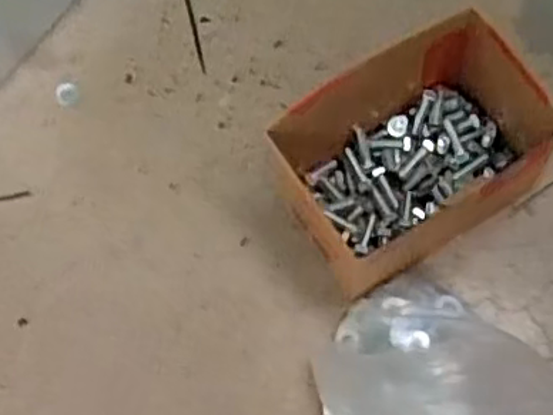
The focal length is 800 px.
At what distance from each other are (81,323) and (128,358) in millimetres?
47

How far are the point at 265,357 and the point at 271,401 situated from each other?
3.4 cm

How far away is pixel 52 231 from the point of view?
65.7 centimetres

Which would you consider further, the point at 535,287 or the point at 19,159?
the point at 19,159

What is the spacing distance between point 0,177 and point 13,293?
99mm

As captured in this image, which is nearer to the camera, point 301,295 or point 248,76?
point 301,295

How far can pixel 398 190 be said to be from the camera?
0.64 meters

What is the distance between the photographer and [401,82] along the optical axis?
619mm

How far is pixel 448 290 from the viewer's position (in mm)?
610

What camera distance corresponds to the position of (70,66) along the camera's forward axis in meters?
0.71

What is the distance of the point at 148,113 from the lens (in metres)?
0.69

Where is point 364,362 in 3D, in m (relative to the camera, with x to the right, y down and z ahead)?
(0.064, 0.113, 0.570)

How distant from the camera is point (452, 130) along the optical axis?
24.88 inches

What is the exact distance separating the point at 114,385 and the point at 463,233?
29.7 cm

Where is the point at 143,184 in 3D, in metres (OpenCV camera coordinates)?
(-0.108, -0.017, 0.675)

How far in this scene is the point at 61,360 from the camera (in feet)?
2.05

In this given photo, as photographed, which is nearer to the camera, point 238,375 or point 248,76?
point 238,375

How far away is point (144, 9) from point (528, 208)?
0.37 m

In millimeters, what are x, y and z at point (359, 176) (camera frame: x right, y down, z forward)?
(66, -24, 631)

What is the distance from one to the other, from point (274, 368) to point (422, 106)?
236 millimetres

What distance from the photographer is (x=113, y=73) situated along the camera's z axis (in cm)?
70.5
